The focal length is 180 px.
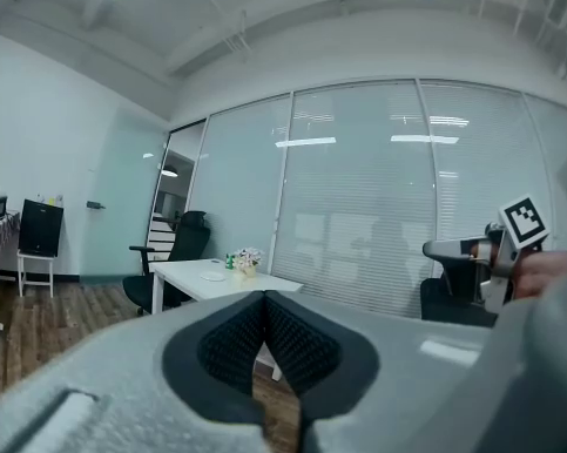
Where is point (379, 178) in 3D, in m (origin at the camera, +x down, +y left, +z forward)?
(-0.312, -0.663, 1.121)

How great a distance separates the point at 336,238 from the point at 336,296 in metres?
0.393

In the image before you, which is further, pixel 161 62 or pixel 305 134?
pixel 161 62

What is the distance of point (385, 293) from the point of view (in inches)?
41.86

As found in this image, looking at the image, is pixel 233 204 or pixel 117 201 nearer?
pixel 233 204

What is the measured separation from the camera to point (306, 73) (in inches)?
53.78

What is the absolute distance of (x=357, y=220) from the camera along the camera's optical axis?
1.165 m

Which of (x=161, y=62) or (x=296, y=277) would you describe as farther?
(x=161, y=62)

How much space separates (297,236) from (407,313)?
0.919 meters

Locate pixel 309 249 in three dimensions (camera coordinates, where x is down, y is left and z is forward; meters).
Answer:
(0.165, -0.185, 1.272)

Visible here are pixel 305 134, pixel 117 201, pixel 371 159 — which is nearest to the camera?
pixel 371 159

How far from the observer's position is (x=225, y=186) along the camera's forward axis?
1621 mm

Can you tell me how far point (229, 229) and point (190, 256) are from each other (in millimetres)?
433

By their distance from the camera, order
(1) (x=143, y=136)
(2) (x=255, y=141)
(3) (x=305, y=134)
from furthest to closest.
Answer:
(1) (x=143, y=136)
(2) (x=255, y=141)
(3) (x=305, y=134)

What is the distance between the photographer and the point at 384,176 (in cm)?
110.9

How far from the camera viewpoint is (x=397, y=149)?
1.079 metres

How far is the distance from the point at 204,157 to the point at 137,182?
114.2cm

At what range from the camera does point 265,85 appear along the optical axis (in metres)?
1.545

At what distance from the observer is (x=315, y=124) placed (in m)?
1.323

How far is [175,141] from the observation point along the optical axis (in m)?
2.297

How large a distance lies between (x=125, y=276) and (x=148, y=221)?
2.848 ft

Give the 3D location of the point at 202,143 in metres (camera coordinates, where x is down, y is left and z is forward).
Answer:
(-0.982, 0.958, 1.831)

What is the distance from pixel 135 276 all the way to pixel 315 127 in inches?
82.98
